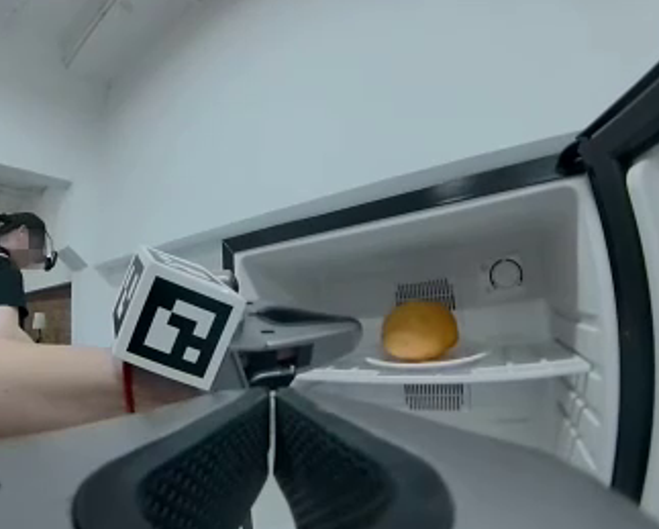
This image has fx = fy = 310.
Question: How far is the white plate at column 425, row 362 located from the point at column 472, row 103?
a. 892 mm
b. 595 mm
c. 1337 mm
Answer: a

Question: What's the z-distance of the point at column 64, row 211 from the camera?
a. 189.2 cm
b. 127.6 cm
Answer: a

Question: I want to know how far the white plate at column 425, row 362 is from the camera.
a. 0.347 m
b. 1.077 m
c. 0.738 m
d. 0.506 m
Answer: a

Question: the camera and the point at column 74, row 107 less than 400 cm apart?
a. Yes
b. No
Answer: a

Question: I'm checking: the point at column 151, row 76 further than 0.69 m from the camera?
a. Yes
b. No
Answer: a

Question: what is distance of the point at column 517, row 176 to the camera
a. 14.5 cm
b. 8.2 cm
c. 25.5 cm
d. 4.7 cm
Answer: c

